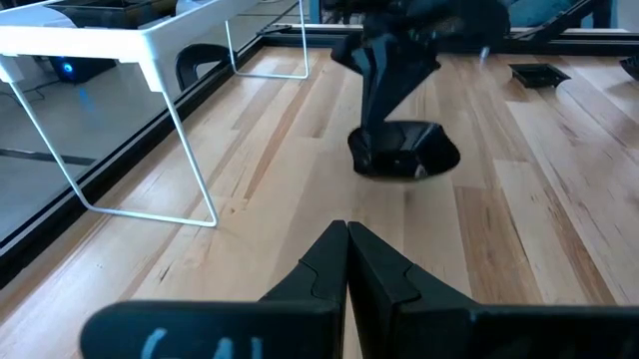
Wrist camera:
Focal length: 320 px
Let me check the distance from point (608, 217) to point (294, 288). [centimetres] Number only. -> 32
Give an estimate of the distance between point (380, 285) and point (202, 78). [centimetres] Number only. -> 49
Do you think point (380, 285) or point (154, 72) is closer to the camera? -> point (380, 285)
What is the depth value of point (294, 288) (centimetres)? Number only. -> 6
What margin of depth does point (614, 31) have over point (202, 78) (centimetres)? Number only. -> 10
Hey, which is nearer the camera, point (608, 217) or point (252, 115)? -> point (608, 217)
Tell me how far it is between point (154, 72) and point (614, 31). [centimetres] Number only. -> 77
